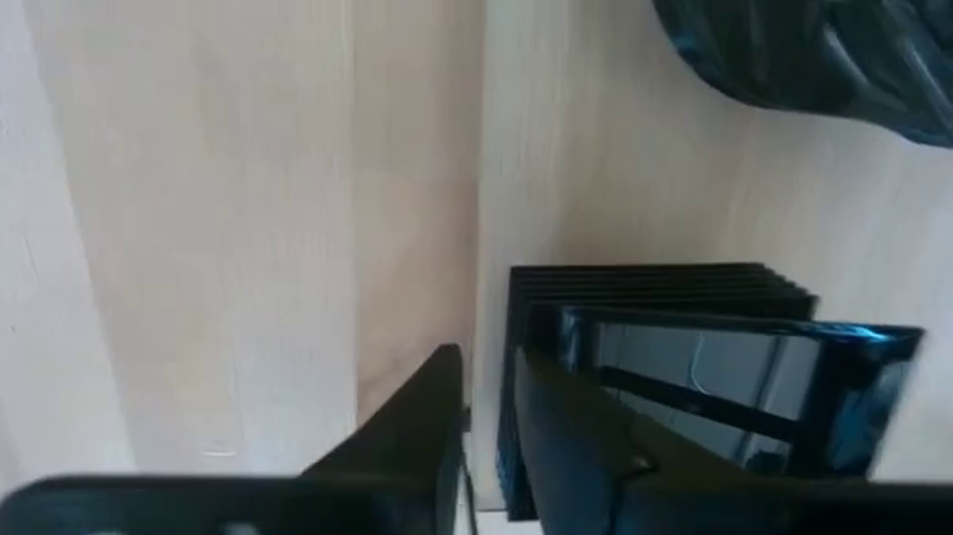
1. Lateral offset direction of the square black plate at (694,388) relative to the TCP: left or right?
Right
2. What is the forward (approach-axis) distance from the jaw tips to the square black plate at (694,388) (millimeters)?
11 mm
